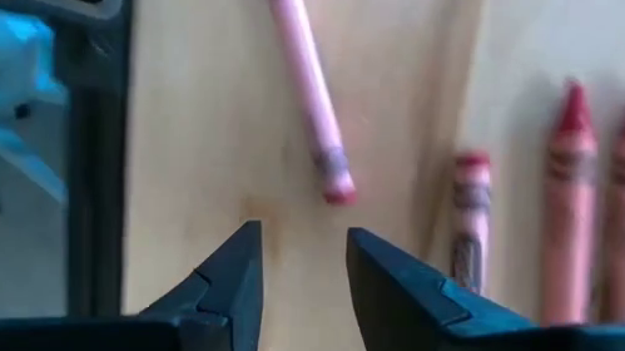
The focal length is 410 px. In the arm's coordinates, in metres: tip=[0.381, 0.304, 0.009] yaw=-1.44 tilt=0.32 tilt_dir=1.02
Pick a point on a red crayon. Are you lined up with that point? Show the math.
Red crayon: at (574, 144)
Going straight down, the gripper lands at: (321, 230)
Gap right in the image: about 0.063 m
Gap up in the image: about 0.027 m
Image right, in the arm's axes = (cos(yaw), sin(yaw)) = (cos(-1.44), sin(-1.44)) = (0.130, -0.991)
Image up, in the arm's axes = (-sin(yaw), cos(yaw)) = (0.991, 0.130)
Move = gap right * image right + gap up * image up = 0.063 * (0.130, -0.991) + 0.027 * (0.991, 0.130) = (0.035, -0.059) m
Goal = tip + move = (0.381, 0.304) + (0.035, -0.059) = (0.416, 0.245) m
Length of the move = sqrt(0.035^2 + (-0.059)^2) = 0.069 m
Lined up (within 0.02 m)? 0.069 >= 0.02, so no
